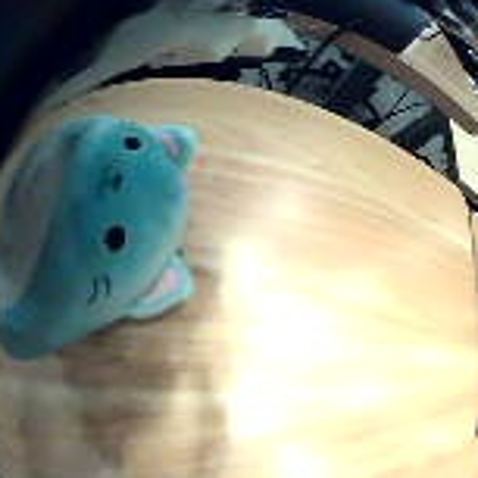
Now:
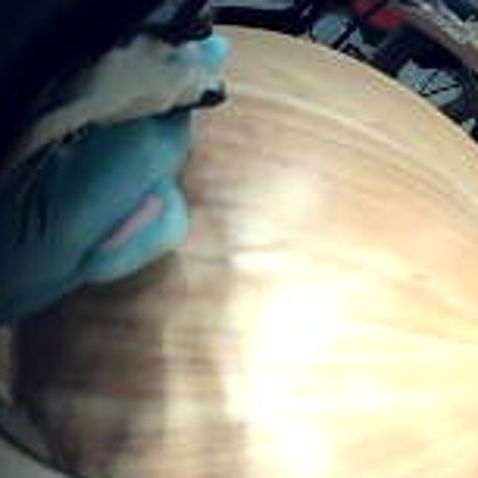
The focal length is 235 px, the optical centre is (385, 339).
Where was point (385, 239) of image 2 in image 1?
[331, 267]
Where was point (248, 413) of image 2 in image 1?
[224, 410]
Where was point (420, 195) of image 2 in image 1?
[365, 224]
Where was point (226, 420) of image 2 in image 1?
[208, 415]
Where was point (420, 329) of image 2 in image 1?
[365, 340]
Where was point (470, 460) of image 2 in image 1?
[427, 455]
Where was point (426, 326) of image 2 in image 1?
[371, 337]
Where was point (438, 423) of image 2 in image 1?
[389, 420]
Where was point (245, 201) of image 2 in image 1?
[215, 249]
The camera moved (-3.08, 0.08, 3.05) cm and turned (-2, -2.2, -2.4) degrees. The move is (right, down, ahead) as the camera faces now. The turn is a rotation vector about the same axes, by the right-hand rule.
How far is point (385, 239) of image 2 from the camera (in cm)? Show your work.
Match in image 1: (331, 267)
Lens distortion: too large to triangulate
Estimated depth ~ 13.5 cm
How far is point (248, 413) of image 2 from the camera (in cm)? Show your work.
Match in image 1: (224, 410)
Lens distortion: too large to triangulate
Estimated depth ~ 9.2 cm
